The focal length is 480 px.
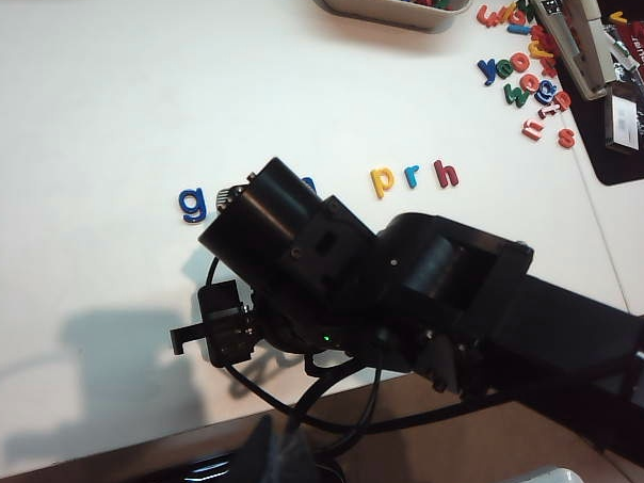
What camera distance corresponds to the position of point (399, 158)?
0.531 m

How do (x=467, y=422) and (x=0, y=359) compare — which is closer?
(x=0, y=359)

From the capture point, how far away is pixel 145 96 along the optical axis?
47.5 cm

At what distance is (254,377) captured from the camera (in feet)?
1.416

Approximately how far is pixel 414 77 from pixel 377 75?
0.149 ft

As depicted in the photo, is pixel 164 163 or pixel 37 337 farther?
pixel 164 163

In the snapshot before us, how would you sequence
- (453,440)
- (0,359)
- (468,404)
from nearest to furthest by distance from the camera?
(468,404), (0,359), (453,440)

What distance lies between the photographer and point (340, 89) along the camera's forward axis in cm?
53.5

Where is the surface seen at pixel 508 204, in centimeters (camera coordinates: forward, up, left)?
(55.2, 4.3, -21.2)

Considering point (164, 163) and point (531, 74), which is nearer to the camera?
point (164, 163)

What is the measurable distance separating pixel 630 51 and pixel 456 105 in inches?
11.51

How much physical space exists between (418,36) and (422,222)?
1.472 ft

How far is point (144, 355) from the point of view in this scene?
41.4cm

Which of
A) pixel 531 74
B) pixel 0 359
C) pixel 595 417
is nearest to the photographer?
pixel 595 417

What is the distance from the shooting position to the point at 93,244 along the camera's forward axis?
427 mm

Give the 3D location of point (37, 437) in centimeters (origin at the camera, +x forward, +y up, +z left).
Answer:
(37.9, -15.3, 22.1)

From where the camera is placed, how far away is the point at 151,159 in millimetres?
460

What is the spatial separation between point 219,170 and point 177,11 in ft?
0.592

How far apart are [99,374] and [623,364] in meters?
0.378

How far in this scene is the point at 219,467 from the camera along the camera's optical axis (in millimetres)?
1017

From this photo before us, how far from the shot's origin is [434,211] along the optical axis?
0.525 m

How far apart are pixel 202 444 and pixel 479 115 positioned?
88.2cm

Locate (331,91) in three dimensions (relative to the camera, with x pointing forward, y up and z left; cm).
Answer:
(53.2, 16.5, -1.0)
